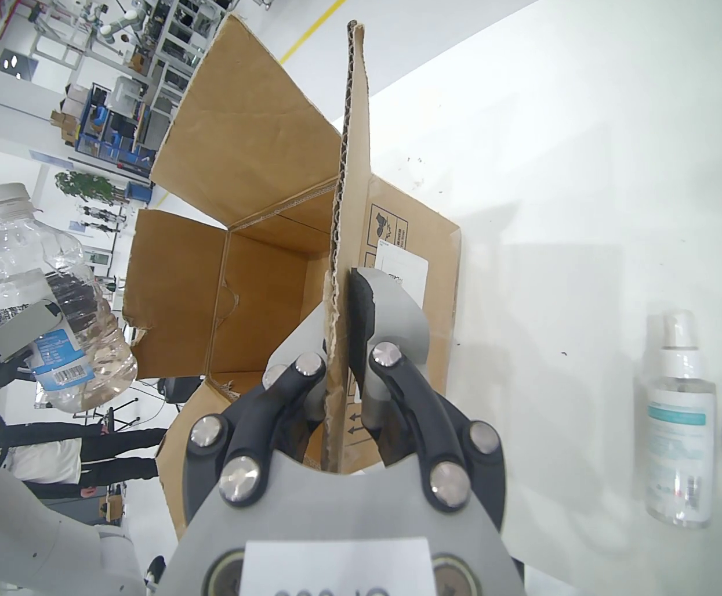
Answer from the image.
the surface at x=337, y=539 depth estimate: 5.0 cm
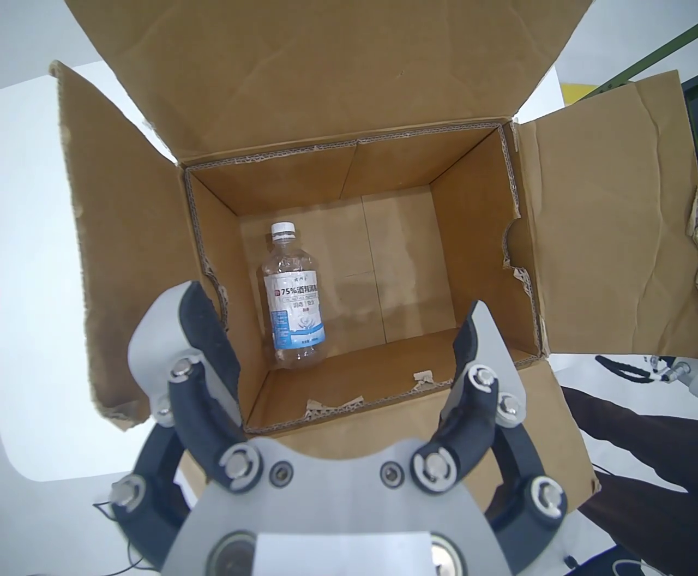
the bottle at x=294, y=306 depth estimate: 31.3 cm
